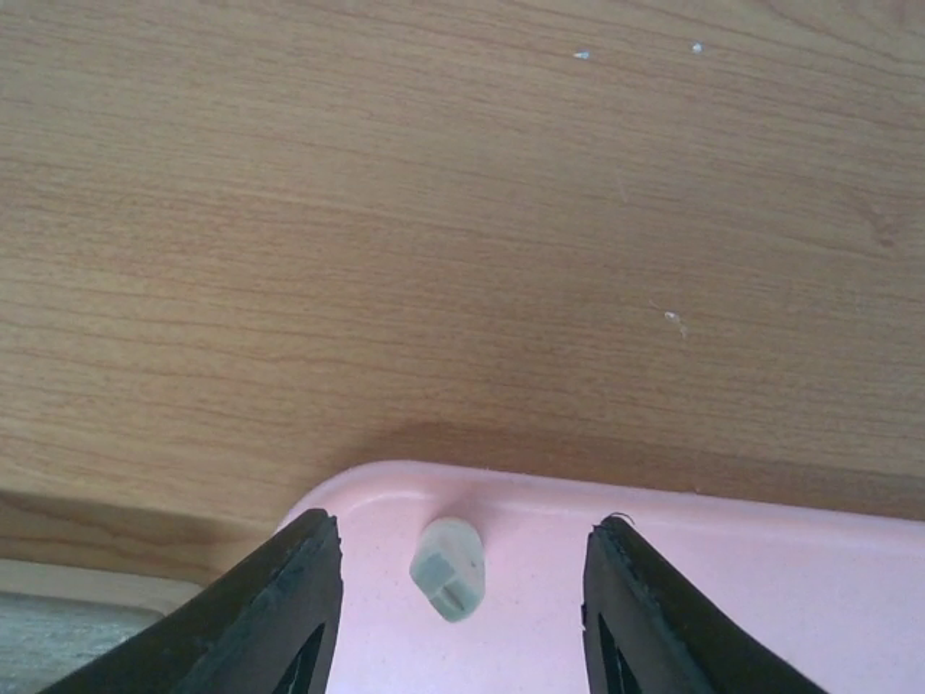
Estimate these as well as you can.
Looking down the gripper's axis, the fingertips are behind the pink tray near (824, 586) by 4cm.
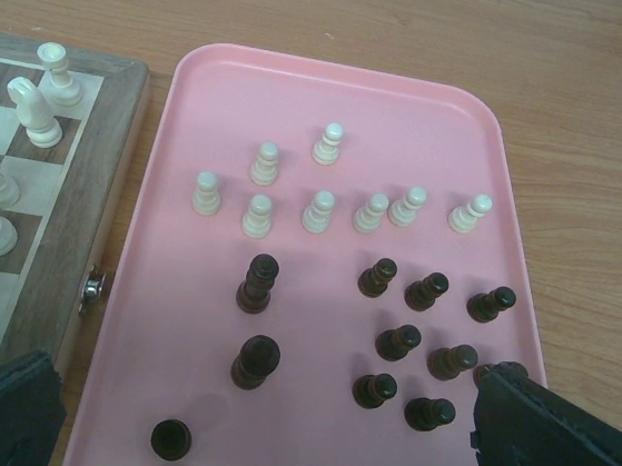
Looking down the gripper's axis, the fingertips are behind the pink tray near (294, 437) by 7cm.
